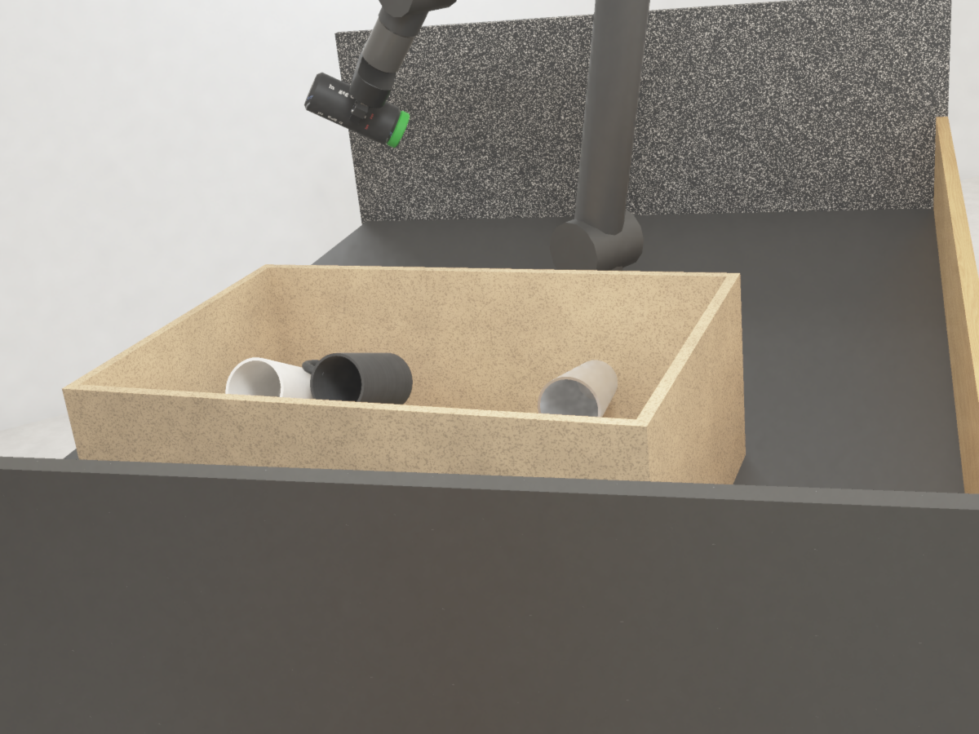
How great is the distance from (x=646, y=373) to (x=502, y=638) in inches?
25.37

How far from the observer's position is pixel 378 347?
5.237ft

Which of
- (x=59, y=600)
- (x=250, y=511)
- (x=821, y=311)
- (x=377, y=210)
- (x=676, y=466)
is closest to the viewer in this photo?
(x=250, y=511)

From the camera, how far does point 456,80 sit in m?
2.474

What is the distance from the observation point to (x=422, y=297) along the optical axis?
1.546 meters

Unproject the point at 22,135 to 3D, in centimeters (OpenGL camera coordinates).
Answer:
(-128.3, 63.5, -353.2)

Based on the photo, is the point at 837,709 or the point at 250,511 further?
the point at 250,511

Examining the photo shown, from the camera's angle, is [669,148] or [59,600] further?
[669,148]

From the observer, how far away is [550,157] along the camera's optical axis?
2481mm

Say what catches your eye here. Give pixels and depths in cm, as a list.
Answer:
- cup (577, 394): 146.0 cm

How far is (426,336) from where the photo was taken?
156.5cm

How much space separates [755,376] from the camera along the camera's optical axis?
5.551ft

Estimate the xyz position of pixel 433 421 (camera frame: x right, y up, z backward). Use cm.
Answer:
(-4.9, -4.8, -113.6)

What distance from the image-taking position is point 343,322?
160.1 centimetres

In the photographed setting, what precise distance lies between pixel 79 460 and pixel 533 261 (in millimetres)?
1394

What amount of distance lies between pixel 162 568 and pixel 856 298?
1287 mm

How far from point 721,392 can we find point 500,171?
126.9 cm

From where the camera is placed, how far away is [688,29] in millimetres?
2318
